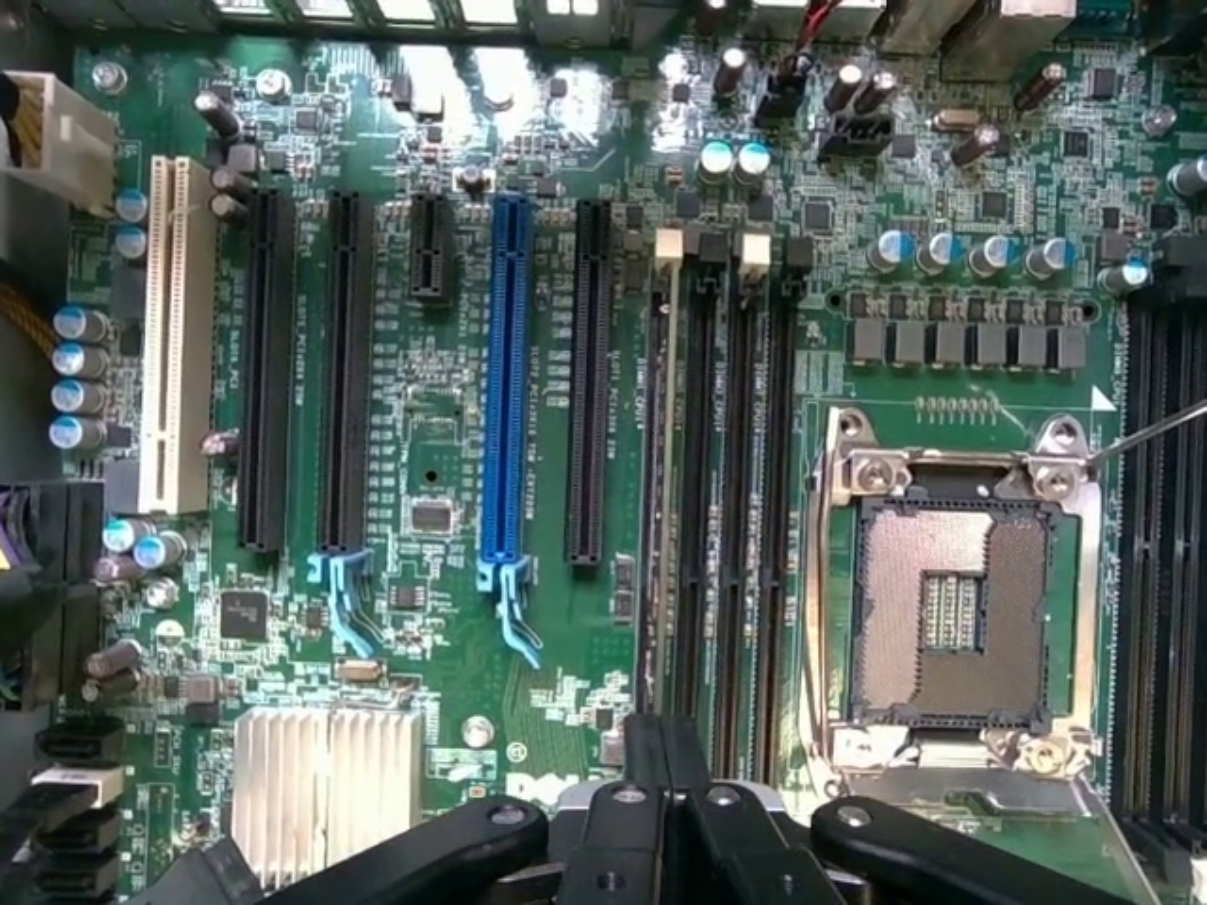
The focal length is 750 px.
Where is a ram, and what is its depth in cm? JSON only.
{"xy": [659, 489], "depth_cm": 19.2}
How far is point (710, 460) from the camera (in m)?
0.192
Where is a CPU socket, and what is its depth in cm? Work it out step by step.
Position in the image: (943, 611)
Endpoints: (948, 726), (955, 499)
Apparent size = √((955 − 948)² + (726 − 499)²) = 227 px
Real size ≈ 5.9 cm
Distance = focal length × real size ÷ apparent size = 750 × 5.9 ÷ 227 = 19.5 cm
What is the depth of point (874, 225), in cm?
19.3
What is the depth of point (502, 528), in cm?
18.6
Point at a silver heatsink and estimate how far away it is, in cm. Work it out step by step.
Position in the image: (325, 790)
Endpoints: (233, 796), (421, 800)
Apparent size = √((421 − 233)² + (800 − 796)²) = 188 px
Real size ≈ 4.7 cm
Distance = focal length × real size ÷ apparent size = 750 × 4.7 ÷ 188 = 18.8 cm
